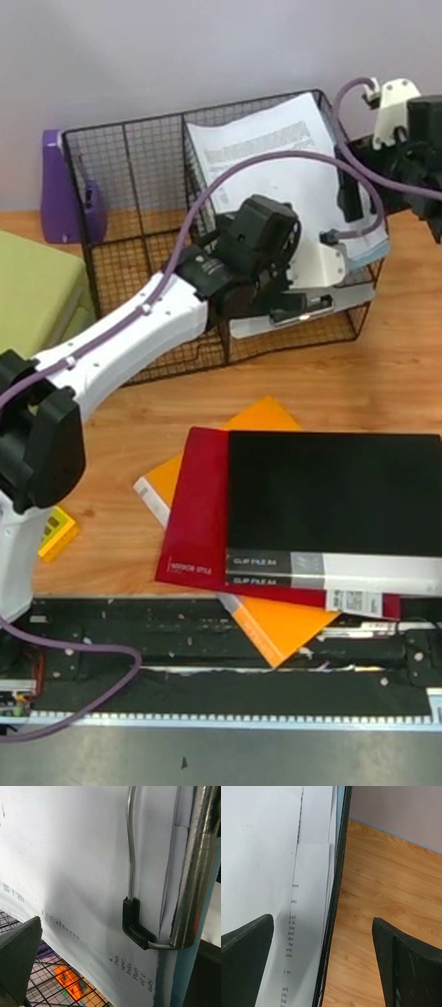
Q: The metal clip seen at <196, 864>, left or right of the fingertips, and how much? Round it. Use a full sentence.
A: The left/right gap between the gripper fingers and the metal clip seen at <196, 864> measures 0.03 m right.
